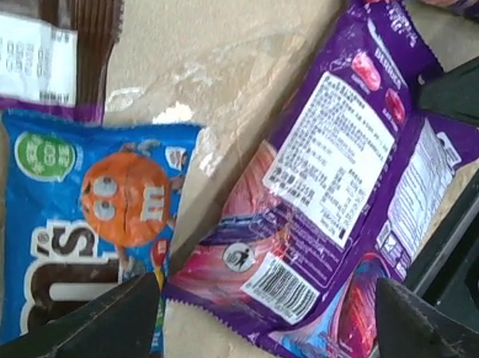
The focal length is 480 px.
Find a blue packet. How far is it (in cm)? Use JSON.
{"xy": [92, 191], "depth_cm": 14.7}
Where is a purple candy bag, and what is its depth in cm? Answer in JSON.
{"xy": [289, 265], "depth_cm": 19.0}
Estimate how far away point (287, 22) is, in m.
0.21
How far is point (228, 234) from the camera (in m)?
0.18
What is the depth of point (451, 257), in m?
0.33
